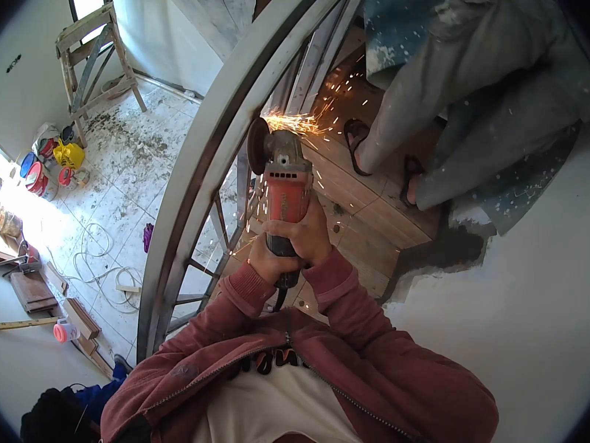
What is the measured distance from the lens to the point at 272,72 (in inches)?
11.14

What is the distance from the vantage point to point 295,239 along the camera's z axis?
30.9cm

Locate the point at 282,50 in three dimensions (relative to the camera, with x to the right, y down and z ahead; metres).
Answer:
(-0.018, -0.255, 0.267)

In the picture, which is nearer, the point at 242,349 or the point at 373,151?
the point at 242,349

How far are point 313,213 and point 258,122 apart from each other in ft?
0.527

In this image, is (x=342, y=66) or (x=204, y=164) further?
(x=342, y=66)

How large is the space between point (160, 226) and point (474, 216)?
0.923 metres

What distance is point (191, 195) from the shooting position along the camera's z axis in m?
0.265

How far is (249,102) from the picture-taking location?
30.2cm

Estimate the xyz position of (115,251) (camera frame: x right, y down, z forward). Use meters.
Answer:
(-1.519, 0.250, 1.470)

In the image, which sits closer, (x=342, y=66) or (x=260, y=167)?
(x=260, y=167)

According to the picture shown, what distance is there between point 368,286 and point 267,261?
77.5cm

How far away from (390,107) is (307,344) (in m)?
0.537

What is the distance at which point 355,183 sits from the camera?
846mm

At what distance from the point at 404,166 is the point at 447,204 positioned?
10.31 inches

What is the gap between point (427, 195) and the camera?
0.700m

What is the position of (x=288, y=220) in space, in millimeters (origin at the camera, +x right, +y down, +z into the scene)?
(-9, -1, 322)

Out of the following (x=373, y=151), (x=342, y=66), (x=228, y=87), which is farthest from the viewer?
(x=342, y=66)

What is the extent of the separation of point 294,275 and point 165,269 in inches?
7.97

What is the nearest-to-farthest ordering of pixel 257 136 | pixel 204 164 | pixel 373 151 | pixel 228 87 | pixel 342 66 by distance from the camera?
pixel 228 87 < pixel 204 164 < pixel 257 136 < pixel 373 151 < pixel 342 66

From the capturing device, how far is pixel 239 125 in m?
0.313

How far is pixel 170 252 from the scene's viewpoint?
0.954ft

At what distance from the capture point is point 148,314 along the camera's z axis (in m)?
0.329
